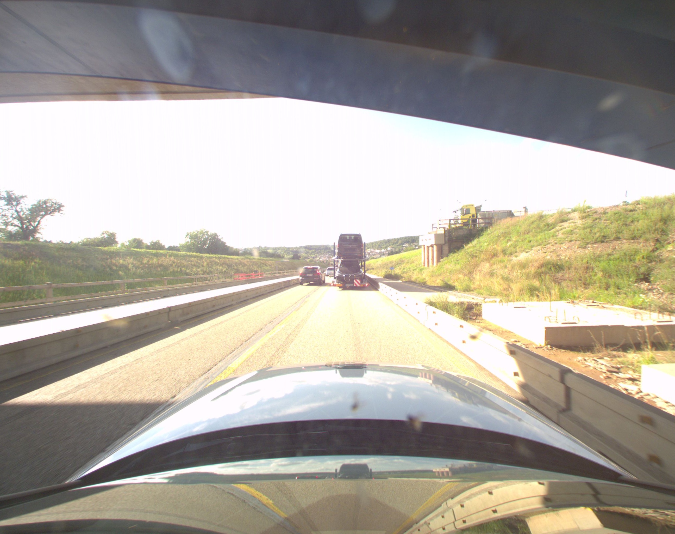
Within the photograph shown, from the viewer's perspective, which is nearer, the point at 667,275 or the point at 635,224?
the point at 667,275

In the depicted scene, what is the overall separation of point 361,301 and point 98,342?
8.33 meters

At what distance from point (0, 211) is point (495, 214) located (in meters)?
91.8

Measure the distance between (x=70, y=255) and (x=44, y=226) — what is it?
22335 mm

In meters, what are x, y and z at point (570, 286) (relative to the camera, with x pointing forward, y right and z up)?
(12.43, 11.22, -1.03)

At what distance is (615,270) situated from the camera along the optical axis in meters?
12.1

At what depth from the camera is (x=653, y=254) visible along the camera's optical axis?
1210 centimetres

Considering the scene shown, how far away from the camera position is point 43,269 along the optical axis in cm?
3789

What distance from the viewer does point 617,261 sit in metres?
12.6

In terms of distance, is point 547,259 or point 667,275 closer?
point 667,275

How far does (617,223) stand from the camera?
1489cm

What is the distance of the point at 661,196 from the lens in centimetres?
1576

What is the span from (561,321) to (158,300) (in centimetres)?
1744

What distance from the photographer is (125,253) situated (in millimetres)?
58125

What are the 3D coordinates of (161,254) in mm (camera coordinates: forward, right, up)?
(69779, -49921, 3003)

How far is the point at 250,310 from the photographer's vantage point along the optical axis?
8.89m

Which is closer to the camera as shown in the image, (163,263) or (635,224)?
(635,224)

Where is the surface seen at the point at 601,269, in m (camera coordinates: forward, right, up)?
(12.42, 12.77, -0.18)

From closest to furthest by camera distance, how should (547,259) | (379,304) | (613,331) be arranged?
(613,331), (379,304), (547,259)

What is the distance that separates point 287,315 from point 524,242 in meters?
18.7

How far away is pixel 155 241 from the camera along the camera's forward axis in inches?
3118

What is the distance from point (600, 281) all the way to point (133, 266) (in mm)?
71079

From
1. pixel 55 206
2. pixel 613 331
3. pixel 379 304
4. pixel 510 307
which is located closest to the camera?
pixel 613 331
